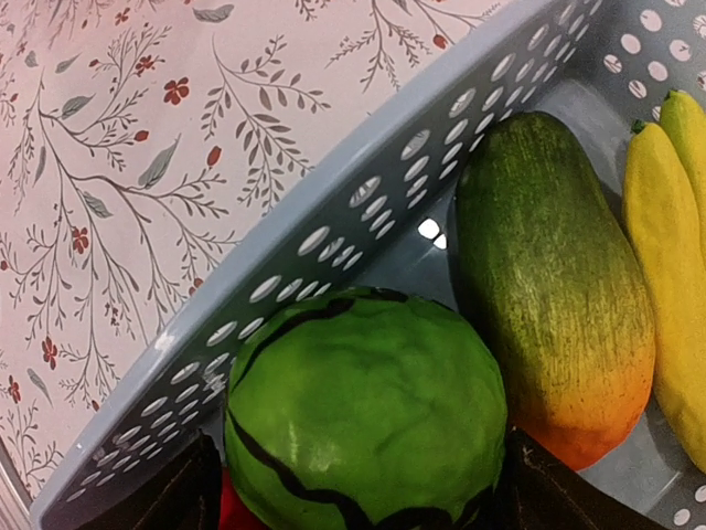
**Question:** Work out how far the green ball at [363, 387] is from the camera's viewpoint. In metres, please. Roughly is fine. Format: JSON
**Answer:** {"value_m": 0.06}

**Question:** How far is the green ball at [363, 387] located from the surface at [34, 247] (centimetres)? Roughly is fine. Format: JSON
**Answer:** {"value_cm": 23}

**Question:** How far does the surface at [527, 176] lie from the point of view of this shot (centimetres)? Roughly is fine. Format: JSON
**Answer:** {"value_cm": 10}

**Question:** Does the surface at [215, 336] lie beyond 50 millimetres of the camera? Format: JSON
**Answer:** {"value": true}

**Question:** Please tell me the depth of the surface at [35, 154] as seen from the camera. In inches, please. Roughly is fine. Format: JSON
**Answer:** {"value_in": 7}

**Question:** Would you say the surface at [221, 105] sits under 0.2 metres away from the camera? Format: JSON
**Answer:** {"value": true}

